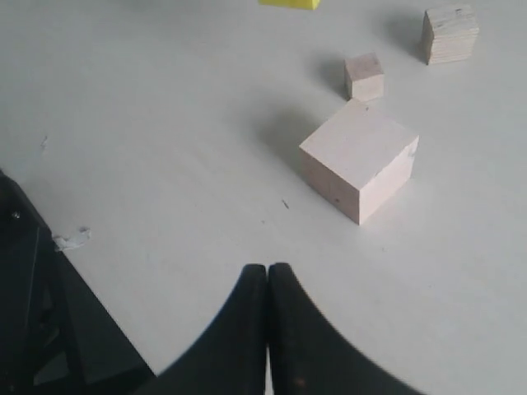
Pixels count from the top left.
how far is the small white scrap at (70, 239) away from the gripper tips I estimate 44.3 centimeters.
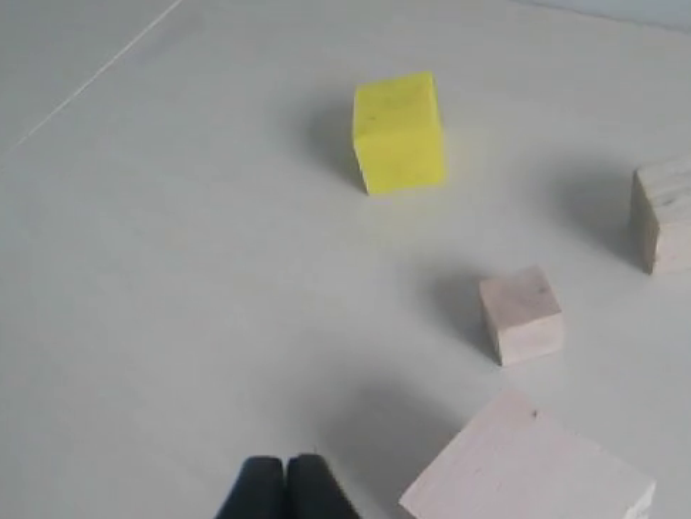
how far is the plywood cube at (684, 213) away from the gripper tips I estimate 38.7 centimeters.
